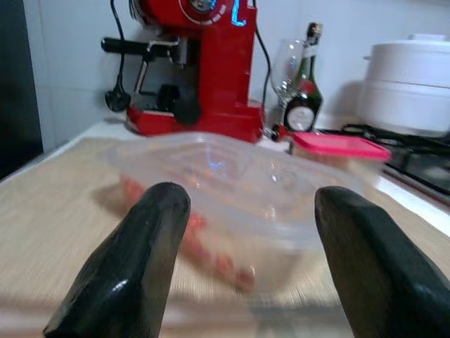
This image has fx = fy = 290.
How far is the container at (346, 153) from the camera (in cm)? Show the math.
Real size ≈ 10.2 cm
Edge pixels: (295, 133), (381, 167)
Size in pixels = √((381 - 295)² + (167 - 133)²) = 92 px
Distance from the camera = focal length · real size / size in pixels = 290 · 10.2 / 92 = 32.2 cm
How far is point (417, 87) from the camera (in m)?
0.538
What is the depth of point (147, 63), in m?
0.508
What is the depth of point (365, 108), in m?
0.621
